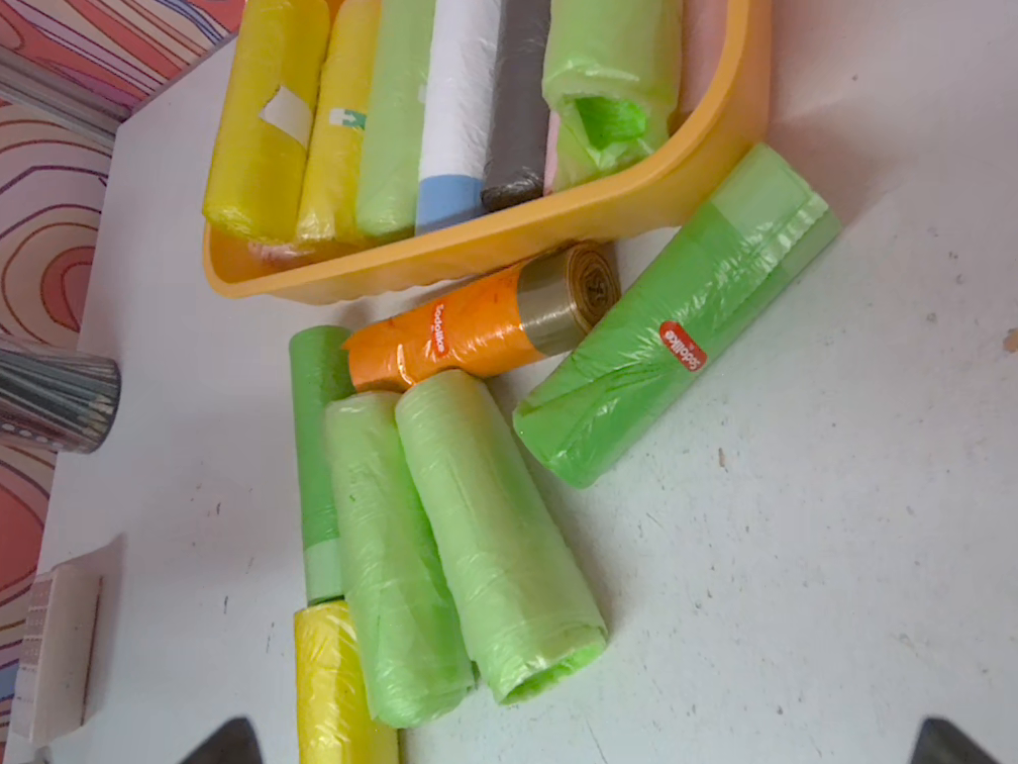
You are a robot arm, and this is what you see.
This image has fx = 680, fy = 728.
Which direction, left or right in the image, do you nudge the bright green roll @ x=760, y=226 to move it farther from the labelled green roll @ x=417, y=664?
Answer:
right
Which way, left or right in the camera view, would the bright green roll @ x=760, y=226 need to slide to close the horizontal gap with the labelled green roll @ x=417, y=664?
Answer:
left
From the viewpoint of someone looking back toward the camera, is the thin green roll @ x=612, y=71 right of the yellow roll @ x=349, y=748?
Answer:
no
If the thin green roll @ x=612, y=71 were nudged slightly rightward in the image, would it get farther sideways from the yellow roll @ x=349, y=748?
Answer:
yes
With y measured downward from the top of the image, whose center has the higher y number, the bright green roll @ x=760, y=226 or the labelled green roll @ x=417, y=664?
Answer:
the labelled green roll
